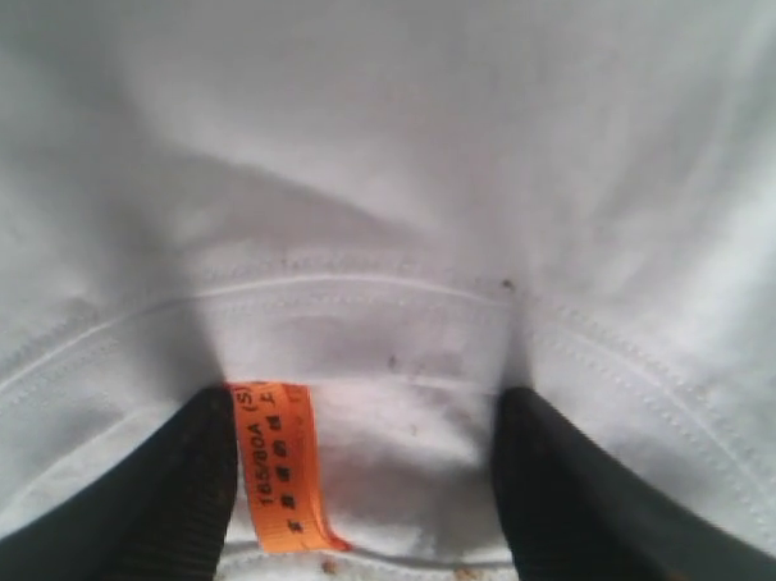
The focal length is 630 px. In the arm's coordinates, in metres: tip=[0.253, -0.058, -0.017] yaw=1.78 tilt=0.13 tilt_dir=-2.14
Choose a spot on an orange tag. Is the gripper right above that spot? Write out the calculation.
Orange tag: pixel (273, 411)
Going straight down, the gripper lands at: (372, 437)
Gap right in the picture ≈ -0.016 m
Gap up in the picture ≈ 0.012 m
Picture right, in the arm's axes = (cos(yaw), sin(yaw)) = (cos(1.78), sin(1.78)) = (-0.208, 0.978)
Picture up, in the arm's axes = (-sin(yaw), cos(yaw)) = (-0.978, -0.208)
Move = gap right × picture right + gap up × picture up = -0.016 × (-0.208, 0.978) + 0.012 × (-0.978, -0.208) = (-0.008, -0.018) m
Goal = tip + move = (0.253, -0.058) + (-0.008, -0.018) = (0.245, -0.076) m
Distance to move = √((-0.008)² + (-0.018)²) = 0.01970 m
Lined up (within 0.02 m)? 0.01970 < 0.02, so yes
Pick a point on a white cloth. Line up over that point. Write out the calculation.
White cloth: pixel (277, 178)
Going straight down, the gripper lands at: (372, 437)
Gap right in the picture ≈ -0.016 m
Gap up in the picture ≈ 0.050 m
Picture right, in the arm's axes = (cos(yaw), sin(yaw)) = (cos(1.78), sin(1.78)) = (-0.208, 0.978)
Picture up, in the arm's axes = (-sin(yaw), cos(yaw)) = (-0.978, -0.208)
Move = gap right × picture right + gap up × picture up = -0.016 × (-0.208, 0.978) + 0.050 × (-0.978, -0.208) = (-0.046, -0.026) m
Goal = tip + move = (0.253, -0.058) + (-0.046, -0.026) = (0.207, -0.084) m
Distance to move = √((-0.046)² + (-0.026)²) = 0.053 m
Lined up already (within 0.02 m)? 0.053 ≥ 0.02, so no
